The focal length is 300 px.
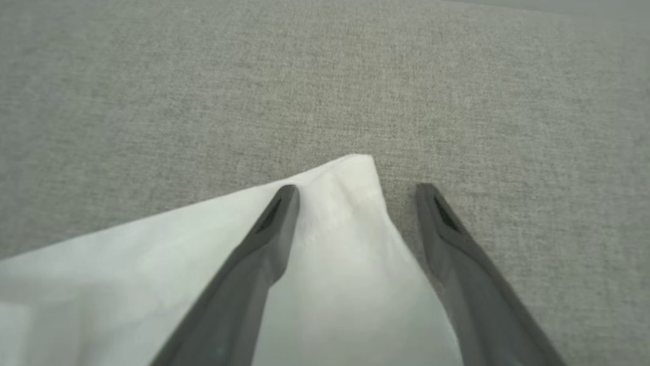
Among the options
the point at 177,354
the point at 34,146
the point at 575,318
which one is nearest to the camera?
the point at 177,354

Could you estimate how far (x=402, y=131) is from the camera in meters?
0.11

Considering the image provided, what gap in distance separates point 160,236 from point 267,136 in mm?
47

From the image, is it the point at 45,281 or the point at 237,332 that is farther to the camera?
the point at 45,281

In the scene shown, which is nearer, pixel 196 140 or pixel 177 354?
pixel 177 354

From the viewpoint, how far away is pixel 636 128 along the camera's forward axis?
105mm

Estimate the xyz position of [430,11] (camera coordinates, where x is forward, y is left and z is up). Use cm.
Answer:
(13.1, -4.9, 7.9)

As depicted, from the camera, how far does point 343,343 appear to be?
0.285 feet

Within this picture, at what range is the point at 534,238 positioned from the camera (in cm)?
9.3

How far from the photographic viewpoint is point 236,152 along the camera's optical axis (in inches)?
4.12

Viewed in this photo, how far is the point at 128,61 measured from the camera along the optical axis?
0.12m

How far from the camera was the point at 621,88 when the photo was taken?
11.3 centimetres

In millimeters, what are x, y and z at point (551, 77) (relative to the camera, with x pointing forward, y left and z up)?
(115, -94, 44)

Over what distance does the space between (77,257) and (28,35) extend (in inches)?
4.23

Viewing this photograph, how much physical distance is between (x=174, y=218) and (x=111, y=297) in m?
0.03

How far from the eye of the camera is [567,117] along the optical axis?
4.24 inches

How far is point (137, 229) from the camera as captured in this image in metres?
0.10

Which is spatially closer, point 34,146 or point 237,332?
point 237,332

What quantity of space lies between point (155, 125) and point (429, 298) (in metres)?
0.11

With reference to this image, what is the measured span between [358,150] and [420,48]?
0.187 feet

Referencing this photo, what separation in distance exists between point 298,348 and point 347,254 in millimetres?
30

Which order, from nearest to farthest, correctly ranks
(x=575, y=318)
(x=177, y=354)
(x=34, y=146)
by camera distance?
(x=177, y=354)
(x=575, y=318)
(x=34, y=146)

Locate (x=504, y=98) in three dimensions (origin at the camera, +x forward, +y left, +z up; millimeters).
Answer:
(111, -70, 33)
